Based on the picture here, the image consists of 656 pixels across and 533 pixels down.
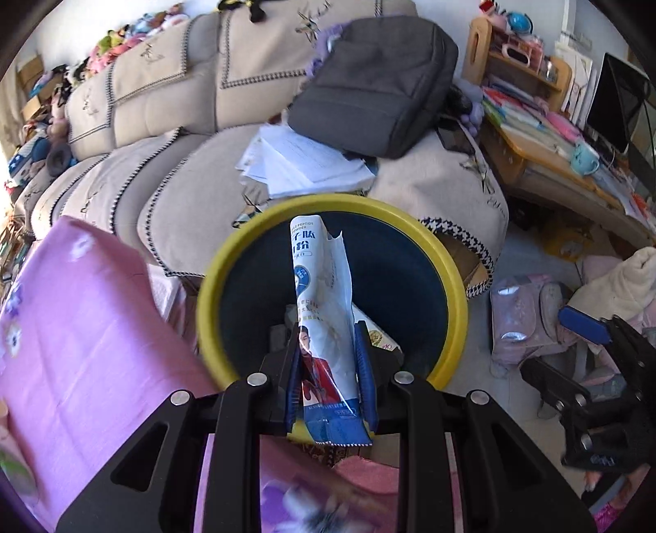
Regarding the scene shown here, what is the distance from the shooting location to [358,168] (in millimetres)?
499

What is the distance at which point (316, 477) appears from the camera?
0.393ft

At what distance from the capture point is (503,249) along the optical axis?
3.473 feet

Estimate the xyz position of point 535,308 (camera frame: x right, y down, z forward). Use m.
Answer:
(0.746, 0.135, 0.657)

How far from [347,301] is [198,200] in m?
0.58

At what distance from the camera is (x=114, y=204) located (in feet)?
1.95

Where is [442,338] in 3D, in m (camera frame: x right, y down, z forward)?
(0.102, 0.060, 0.198)

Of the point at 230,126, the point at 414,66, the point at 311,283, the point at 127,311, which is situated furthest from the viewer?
the point at 230,126

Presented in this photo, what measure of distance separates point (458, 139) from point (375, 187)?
236 millimetres

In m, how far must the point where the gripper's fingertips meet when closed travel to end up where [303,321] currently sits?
0.03

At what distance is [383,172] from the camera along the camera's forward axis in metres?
0.47

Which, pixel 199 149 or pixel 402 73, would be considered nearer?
pixel 402 73

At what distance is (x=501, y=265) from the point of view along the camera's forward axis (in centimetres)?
100.3

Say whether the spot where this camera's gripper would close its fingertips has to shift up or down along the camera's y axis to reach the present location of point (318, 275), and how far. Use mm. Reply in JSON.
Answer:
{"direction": "up", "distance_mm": 32}

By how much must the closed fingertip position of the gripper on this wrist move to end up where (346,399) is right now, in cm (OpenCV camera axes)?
(0.8, 1.3, -4.7)

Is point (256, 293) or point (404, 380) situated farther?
point (256, 293)

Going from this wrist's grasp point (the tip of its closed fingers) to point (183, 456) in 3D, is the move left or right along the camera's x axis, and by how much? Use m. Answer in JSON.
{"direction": "left", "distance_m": 0.036}

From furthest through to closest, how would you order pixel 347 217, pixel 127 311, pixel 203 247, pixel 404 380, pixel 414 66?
pixel 203 247
pixel 414 66
pixel 347 217
pixel 127 311
pixel 404 380

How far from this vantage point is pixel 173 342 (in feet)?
0.54

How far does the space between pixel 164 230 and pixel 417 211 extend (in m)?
0.61

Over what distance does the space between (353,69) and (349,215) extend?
0.44 m

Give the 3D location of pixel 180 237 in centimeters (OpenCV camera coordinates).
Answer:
(-37.3, -8.4, 56.7)

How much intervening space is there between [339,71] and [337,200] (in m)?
0.44

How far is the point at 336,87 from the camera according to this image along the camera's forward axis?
1.519 feet

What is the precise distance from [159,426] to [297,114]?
62.5 centimetres

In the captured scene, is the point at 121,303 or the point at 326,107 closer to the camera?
the point at 121,303

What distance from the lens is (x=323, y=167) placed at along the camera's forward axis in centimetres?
48.1
